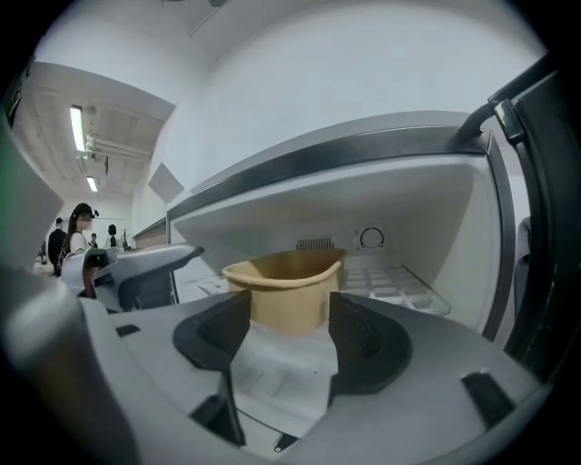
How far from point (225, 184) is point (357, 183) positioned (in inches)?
4.59

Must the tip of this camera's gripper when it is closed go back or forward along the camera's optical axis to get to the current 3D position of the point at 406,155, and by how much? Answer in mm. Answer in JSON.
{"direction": "back", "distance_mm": 46}

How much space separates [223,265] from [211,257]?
3.8 centimetres

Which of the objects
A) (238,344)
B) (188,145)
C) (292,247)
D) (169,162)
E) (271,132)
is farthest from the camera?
(188,145)

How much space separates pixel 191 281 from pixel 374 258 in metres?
0.35

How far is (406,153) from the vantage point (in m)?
0.06

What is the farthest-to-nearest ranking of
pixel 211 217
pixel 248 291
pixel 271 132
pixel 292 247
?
1. pixel 271 132
2. pixel 292 247
3. pixel 211 217
4. pixel 248 291

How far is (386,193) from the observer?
0.332 feet

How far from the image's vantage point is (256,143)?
0.45 metres

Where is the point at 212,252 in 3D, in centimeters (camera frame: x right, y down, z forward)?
(-16.1, 4.9, 26.2)

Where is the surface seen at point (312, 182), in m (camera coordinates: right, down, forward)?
(0.015, -0.032, 0.088)

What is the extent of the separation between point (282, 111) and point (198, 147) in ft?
1.89

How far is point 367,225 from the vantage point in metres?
0.25

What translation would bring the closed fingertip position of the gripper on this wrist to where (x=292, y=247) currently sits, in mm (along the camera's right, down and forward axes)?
(13, -10, 216)

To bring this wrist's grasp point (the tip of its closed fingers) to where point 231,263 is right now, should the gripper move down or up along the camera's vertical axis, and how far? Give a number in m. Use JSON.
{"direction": "down", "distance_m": 0.028}

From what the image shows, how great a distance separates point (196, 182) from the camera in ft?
2.11

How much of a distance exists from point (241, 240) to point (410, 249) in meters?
0.35

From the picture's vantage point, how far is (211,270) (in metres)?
0.26

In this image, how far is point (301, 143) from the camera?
1.351 feet

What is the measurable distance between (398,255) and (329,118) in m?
0.40

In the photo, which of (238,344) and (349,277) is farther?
(349,277)

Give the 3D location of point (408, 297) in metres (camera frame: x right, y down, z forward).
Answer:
(0.123, 0.071, 0.107)

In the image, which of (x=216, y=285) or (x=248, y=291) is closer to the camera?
(x=248, y=291)

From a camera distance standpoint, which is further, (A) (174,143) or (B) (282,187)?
(A) (174,143)

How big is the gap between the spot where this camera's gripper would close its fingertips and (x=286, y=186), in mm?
85

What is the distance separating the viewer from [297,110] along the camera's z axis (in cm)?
37.4

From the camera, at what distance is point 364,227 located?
9.87 inches
